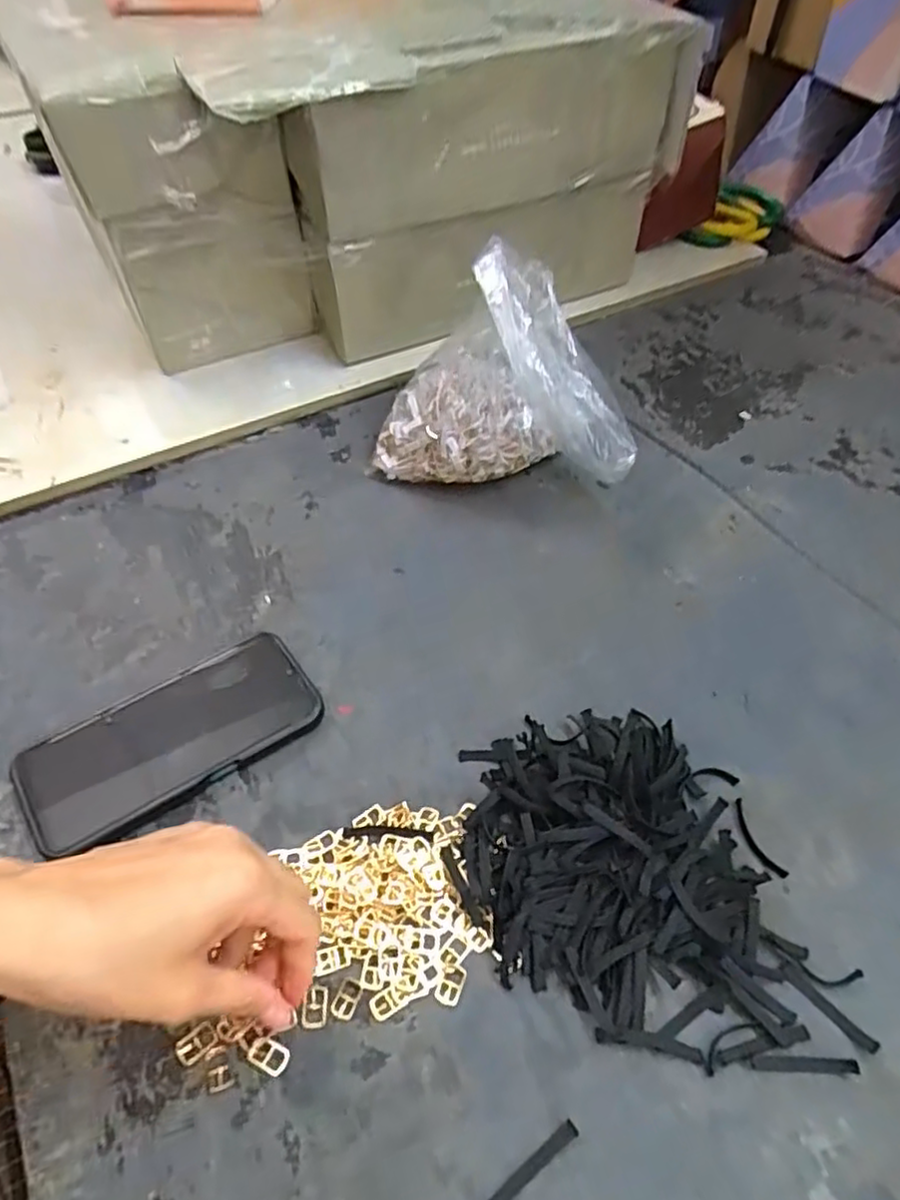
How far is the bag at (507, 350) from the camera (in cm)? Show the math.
Edge pixels: (372, 451), (636, 451)
Real span across the line of sight ≈ 18.6 cm
Span in pixels = 636 - 372 = 264 px
Focal length ≈ 680 px
Depth = focal length * real span / span in pixels = 680 * 18.6 / 264 = 47.9 cm
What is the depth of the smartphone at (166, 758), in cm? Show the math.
Edge pixels: (24, 821), (311, 680)
Real span across the line of sight ≈ 19.0 cm
Span in pixels = sqrt((311 - 24)^2 + (821 - 680)^2) = 320 px
Depth = focal length * real span / span in pixels = 680 * 19.0 / 320 = 40.4 cm
